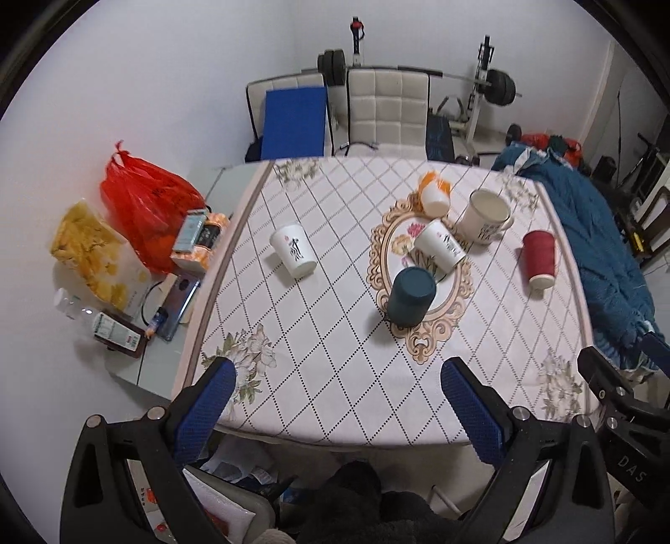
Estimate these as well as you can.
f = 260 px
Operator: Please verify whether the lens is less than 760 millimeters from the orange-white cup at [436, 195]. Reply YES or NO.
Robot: YES
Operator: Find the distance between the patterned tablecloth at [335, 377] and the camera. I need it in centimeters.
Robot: Roughly 39.7 centimeters
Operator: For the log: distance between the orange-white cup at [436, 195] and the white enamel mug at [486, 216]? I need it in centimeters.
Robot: Roughly 11.6 centimeters
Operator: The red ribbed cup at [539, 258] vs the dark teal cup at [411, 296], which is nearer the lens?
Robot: The dark teal cup
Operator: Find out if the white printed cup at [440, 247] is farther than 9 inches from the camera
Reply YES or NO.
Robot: YES
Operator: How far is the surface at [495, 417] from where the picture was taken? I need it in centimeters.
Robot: Roughly 6.5 centimeters
